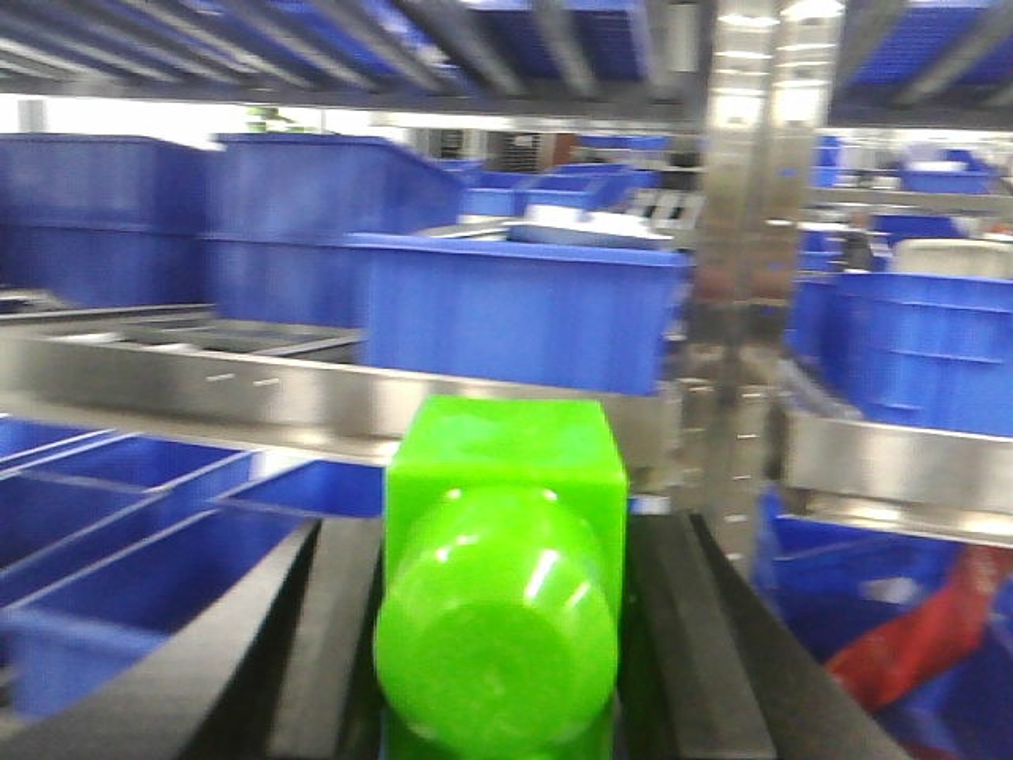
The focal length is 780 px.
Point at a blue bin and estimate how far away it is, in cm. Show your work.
Position in the image: (287, 189)
Edge pixels: (335, 236), (340, 136)
Size in pixels = sqrt((340 - 335)**2 + (236 - 136)**2) = 100 px
Real size ~ 14.1 cm
Depth = focal length * real size / size in pixels = 780 * 14.1 / 100 = 110.0 cm
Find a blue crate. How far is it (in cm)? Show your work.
Position in the image: (523, 312)
Edge pixels: (370, 305), (668, 324)
Size in pixels = sqrt((668 - 370)**2 + (324 - 305)**2) = 299 px
Real size ~ 33.9 cm
Depth = focal length * real size / size in pixels = 780 * 33.9 / 299 = 88.4 cm
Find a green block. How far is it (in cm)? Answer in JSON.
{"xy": [497, 626], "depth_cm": 8.7}
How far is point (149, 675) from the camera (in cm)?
7.7
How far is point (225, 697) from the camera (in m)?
0.075
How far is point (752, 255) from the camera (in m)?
0.784
